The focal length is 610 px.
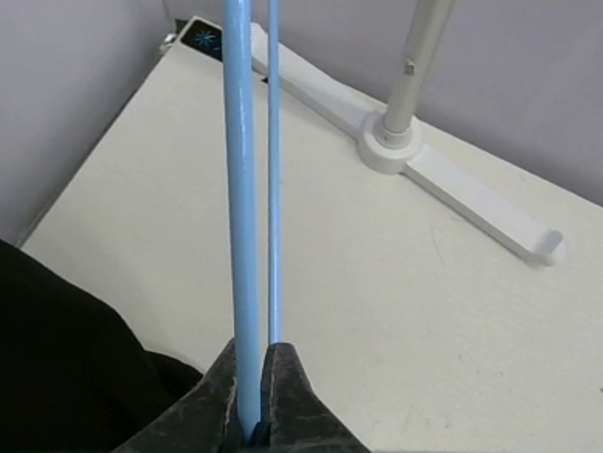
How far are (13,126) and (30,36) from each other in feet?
0.247

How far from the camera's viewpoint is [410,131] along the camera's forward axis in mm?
560

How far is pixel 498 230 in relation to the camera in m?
0.552

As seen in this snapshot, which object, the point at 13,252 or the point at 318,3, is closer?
the point at 13,252

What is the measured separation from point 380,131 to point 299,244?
0.416 feet

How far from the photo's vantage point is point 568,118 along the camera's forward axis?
0.544 m

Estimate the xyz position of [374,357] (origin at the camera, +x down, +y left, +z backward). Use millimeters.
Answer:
(112, -62, -515)

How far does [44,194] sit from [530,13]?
1.474ft

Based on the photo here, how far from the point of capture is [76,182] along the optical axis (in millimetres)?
565

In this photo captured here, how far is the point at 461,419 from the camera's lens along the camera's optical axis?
49.8cm

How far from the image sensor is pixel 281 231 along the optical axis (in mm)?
557

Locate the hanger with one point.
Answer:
[248, 140]

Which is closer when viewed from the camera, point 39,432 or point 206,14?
point 39,432

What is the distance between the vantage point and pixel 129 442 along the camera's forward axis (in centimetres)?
8.2

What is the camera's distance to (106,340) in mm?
391

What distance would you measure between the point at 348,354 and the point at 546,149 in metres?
0.274

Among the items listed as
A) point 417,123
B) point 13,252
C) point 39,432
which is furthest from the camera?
point 417,123

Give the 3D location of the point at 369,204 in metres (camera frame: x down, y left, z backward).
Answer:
(-0.020, -0.063, -0.575)
